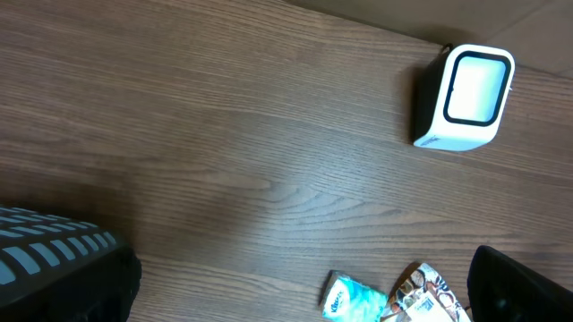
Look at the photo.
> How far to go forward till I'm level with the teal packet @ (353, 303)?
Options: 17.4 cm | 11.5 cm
17.4 cm
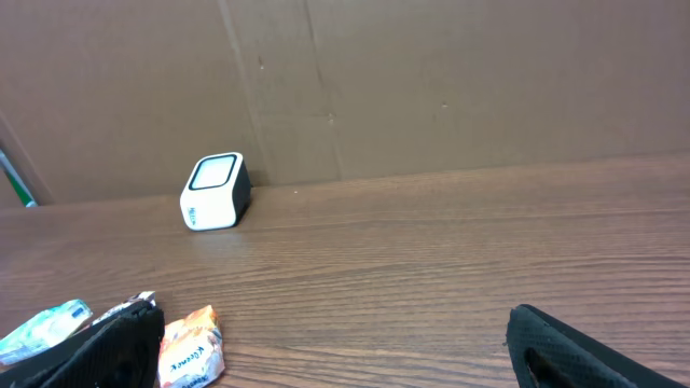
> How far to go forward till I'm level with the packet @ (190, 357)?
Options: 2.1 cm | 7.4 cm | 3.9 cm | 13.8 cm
13.8 cm
